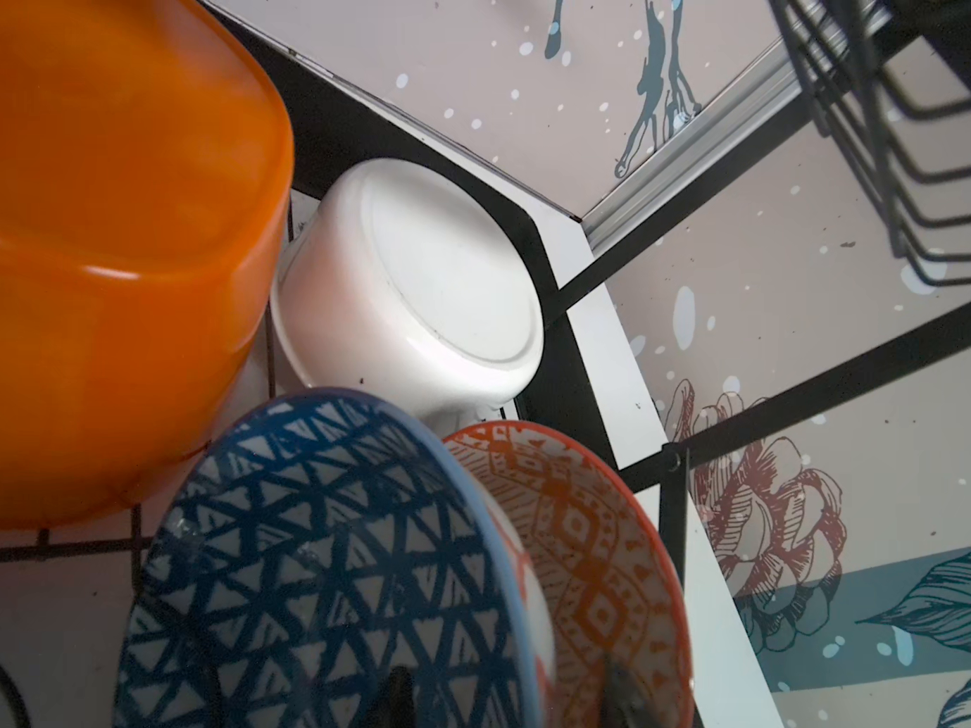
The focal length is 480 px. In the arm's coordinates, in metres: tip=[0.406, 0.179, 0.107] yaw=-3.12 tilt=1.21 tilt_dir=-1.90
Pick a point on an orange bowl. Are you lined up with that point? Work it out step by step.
Orange bowl: pixel (20, 255)
Spot straight below the gripper: (495, 688)
Gap right in the picture ≈ -0.093 m
Gap up in the picture ≈ 0.044 m
Picture right, in the arm's axes = (cos(yaw), sin(yaw)) = (cos(-3.12), sin(-3.12)) = (-1.000, -0.022)
Picture up, in the arm's axes = (-sin(yaw), cos(yaw)) = (0.022, -1.000)
Move = gap right * picture right + gap up * picture up = -0.093 * (-1.000, -0.022) + 0.044 * (0.022, -1.000) = (0.094, -0.042) m
New position = tip + move = (0.406, 0.179) + (0.094, -0.042) = (0.500, 0.137) m
Length of the move = sqrt(0.094^2 + (-0.042)^2) = 0.103 m
Lined up (within 0.02 m)? 0.103 >= 0.02, so no
